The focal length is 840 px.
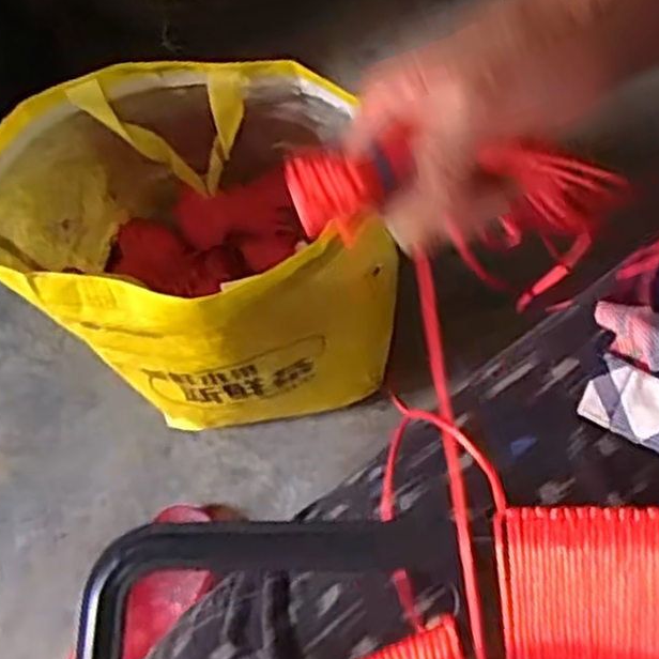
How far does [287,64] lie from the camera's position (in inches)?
22.88

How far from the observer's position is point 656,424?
0.31m

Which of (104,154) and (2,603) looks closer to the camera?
(104,154)

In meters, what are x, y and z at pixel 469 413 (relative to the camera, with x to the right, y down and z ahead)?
(0.062, 0.037, 0.368)

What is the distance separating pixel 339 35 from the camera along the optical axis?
881 millimetres

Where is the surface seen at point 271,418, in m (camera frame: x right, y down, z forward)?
(-0.049, 0.077, 0.742)

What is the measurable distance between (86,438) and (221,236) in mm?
221

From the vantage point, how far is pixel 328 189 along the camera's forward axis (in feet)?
1.02

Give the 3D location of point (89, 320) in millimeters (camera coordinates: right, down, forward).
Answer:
(-158, -7, 585)

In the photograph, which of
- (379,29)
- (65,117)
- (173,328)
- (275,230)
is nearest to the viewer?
(173,328)

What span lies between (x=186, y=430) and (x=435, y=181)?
19.68 inches

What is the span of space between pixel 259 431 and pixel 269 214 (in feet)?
0.64

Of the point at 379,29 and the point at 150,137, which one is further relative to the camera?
the point at 379,29

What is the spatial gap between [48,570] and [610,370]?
575mm

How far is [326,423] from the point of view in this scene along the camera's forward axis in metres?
0.74

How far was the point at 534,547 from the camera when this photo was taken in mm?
275

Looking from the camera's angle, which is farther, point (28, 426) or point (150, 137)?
point (28, 426)

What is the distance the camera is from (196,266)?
0.73m

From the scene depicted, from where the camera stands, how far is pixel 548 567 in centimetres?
27.2

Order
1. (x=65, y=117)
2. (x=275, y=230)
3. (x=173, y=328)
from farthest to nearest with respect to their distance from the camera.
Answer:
(x=275, y=230) → (x=65, y=117) → (x=173, y=328)

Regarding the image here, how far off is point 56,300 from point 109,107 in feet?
0.51

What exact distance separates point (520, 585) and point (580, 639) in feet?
0.08

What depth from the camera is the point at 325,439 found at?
732mm
